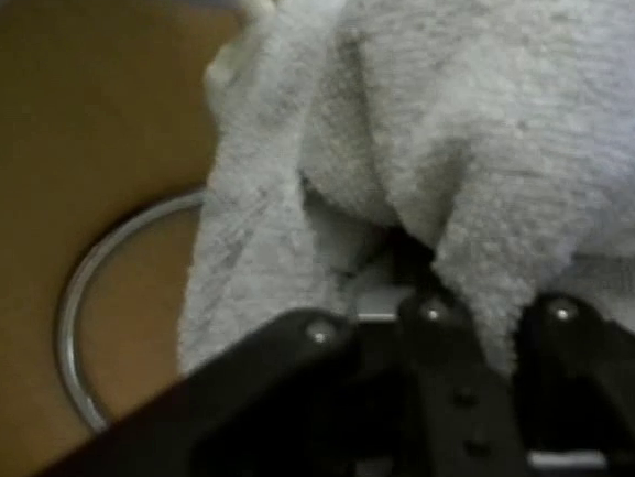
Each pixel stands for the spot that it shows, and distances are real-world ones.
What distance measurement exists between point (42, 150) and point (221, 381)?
0.187 meters

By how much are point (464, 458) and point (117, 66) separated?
20.8 cm

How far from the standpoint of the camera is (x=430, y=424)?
3.73 inches

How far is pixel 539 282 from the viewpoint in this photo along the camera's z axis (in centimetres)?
13.1

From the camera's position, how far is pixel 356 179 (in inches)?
5.59

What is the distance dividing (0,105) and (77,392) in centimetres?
11.2

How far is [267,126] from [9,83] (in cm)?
14.5

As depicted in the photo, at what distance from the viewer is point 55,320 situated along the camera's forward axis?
0.296 m

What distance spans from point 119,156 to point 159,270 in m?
0.045

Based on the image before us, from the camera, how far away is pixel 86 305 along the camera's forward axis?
0.297 meters

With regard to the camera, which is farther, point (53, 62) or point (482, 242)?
point (53, 62)

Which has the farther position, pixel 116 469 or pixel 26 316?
pixel 26 316

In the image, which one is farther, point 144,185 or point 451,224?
point 144,185

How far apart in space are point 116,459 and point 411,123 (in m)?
0.070

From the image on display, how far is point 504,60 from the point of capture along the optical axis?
124 millimetres

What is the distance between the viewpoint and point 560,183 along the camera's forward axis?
0.398 ft

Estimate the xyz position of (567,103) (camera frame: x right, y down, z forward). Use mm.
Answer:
(37, -20, 121)

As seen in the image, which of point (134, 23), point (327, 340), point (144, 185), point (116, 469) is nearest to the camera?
point (116, 469)

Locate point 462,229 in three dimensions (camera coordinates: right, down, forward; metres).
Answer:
(0.023, -0.002, 0.129)

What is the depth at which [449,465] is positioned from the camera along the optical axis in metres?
0.087

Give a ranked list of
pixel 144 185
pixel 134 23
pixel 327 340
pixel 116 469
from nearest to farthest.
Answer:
1. pixel 116 469
2. pixel 327 340
3. pixel 134 23
4. pixel 144 185

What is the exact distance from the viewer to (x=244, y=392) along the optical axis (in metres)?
0.107

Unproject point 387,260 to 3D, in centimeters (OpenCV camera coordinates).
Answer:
(1.3, 0.4, 15.5)
